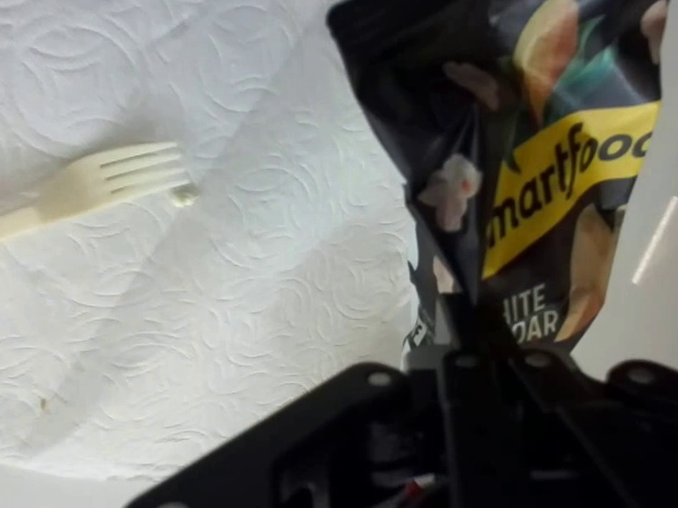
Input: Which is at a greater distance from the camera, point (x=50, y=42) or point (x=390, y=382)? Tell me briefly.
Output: point (x=50, y=42)
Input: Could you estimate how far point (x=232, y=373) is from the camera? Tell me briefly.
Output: Close to 14.2 inches.
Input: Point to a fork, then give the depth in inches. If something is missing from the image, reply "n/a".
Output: (x=58, y=196), 10.6 inches
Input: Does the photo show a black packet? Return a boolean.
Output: true
